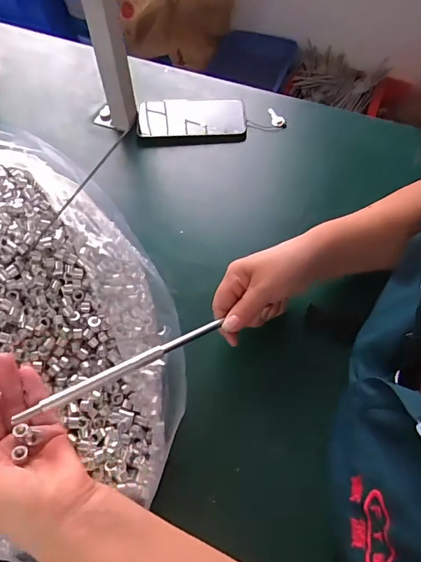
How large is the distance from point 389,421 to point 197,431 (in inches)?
12.06

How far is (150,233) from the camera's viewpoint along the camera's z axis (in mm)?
553

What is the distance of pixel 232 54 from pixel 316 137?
1.029 m

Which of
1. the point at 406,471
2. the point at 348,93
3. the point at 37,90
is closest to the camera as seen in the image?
the point at 406,471

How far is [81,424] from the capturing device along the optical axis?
0.421 metres

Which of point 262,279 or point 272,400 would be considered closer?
point 262,279

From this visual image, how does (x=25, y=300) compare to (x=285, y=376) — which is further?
(x=285, y=376)

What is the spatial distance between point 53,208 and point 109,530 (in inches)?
12.55

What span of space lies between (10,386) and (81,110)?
0.477 meters

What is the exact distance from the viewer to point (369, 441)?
0.307 m

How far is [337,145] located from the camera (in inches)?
24.51

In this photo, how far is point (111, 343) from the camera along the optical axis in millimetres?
452

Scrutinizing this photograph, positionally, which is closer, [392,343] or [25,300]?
[392,343]

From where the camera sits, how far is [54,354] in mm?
441

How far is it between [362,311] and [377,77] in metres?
1.266

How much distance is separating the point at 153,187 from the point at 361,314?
0.317 meters

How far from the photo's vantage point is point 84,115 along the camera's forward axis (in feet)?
2.207

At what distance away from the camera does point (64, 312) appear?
1.473 feet

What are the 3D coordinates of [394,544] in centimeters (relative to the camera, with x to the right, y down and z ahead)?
(10.5, 15.1, 24.9)

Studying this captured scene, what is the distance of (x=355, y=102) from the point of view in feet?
4.970

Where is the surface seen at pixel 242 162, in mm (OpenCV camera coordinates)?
(46, -171, 631)

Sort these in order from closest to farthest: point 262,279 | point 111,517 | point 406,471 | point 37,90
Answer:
1. point 406,471
2. point 111,517
3. point 262,279
4. point 37,90

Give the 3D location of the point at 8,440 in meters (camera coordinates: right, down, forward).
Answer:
(-0.166, 0.131, 0.358)
